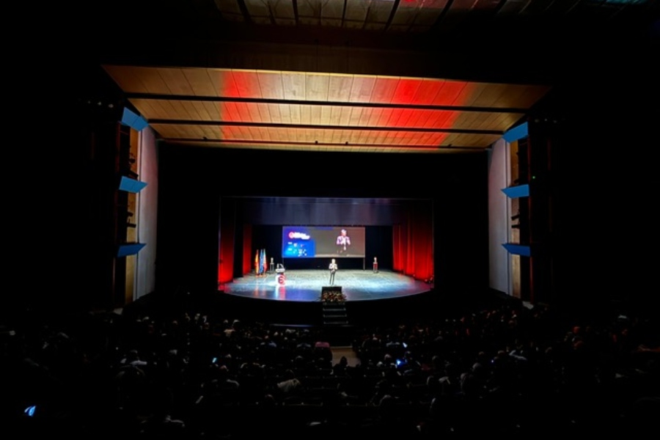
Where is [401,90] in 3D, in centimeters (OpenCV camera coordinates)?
(148, -268, 728)

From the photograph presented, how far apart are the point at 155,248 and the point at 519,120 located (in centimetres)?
1103

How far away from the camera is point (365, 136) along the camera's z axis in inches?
403

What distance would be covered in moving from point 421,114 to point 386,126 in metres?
1.11

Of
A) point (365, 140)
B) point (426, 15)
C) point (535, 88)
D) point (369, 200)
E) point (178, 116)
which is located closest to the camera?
point (426, 15)

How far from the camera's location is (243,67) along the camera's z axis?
6.45 metres

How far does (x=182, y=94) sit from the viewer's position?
7.57 m

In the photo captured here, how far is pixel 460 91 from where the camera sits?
7242 mm

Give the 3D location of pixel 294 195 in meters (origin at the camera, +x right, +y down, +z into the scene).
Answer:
(-1.17, -0.81, 11.60)

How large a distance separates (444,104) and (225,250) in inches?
373

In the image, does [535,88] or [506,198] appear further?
[506,198]

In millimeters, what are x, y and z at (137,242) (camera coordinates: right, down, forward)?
(-5127, 596, 9359)

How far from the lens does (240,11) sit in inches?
221

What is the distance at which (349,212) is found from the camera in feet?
50.6

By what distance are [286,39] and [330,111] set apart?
2364mm

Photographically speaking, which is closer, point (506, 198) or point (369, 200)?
point (506, 198)

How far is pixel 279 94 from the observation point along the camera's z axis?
7543 mm

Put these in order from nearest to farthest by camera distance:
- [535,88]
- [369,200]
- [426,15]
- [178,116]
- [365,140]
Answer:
[426,15] → [535,88] → [178,116] → [365,140] → [369,200]

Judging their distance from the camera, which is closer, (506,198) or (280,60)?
(280,60)

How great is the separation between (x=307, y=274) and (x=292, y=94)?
1117 centimetres

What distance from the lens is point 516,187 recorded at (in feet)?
30.6

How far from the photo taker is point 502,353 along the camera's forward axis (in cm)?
483

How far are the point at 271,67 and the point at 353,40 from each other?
1.56 metres
